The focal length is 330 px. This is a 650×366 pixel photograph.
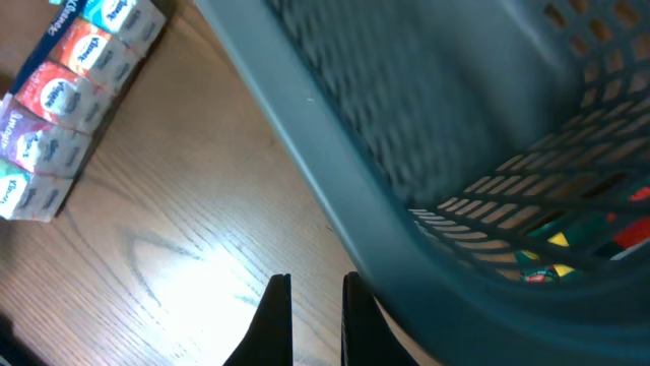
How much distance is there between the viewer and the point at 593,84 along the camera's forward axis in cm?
29.1

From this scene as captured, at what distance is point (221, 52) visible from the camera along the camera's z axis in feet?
1.26

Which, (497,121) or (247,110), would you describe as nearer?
(497,121)

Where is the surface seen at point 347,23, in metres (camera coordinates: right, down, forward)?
(0.026, -0.159, 0.331)

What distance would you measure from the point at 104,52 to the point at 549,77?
1.438ft

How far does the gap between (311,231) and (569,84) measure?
11.20 inches

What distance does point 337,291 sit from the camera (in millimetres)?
349

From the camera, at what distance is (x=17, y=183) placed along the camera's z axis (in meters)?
0.33

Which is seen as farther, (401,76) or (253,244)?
(253,244)

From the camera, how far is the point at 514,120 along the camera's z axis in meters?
0.30

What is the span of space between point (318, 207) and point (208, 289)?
0.489 feet

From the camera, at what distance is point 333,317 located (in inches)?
13.64

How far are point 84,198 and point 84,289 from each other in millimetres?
102

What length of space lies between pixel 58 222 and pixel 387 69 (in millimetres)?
405

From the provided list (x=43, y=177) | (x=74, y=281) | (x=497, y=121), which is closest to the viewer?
(x=497, y=121)

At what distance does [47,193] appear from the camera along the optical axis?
0.35m

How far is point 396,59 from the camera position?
322mm

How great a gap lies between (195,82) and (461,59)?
0.29 m

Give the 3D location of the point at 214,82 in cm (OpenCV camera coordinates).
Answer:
(-12.4, -11.4, 38.1)

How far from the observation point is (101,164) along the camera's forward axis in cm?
38.1

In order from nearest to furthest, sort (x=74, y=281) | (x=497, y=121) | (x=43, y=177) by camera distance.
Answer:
(x=497, y=121)
(x=43, y=177)
(x=74, y=281)

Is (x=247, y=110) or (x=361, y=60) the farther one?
(x=247, y=110)

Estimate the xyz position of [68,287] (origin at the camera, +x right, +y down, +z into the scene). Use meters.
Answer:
(-0.287, 0.120, 0.370)
